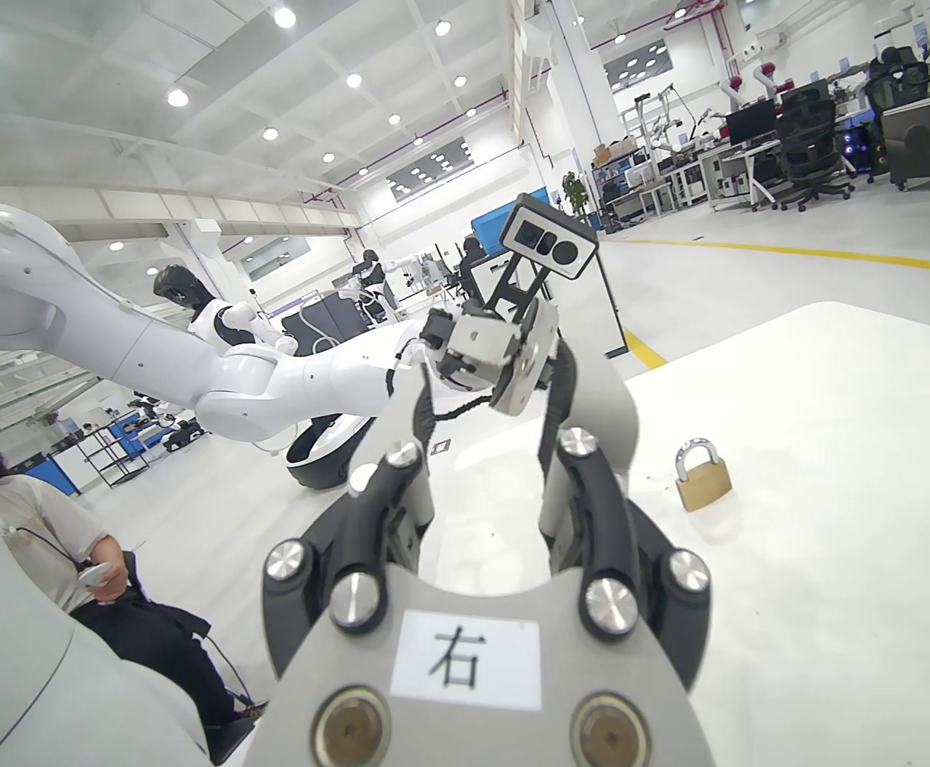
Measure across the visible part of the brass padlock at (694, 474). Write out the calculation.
Real span ≈ 4.4 cm
Edge pixels: (676, 480), (725, 464)
Span in pixels = √((725 - 676)² + (480 - 464)²) = 52 px
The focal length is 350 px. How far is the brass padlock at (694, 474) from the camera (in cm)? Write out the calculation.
Depth = focal length × real span / span in pixels = 350 × 4.4 / 52 = 29.6 cm
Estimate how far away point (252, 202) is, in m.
6.096
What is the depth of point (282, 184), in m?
6.217
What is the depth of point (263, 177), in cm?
593.0
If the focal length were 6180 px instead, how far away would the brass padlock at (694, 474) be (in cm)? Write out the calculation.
Depth = focal length × real span / span in pixels = 6180 × 4.4 / 52 = 522.9 cm
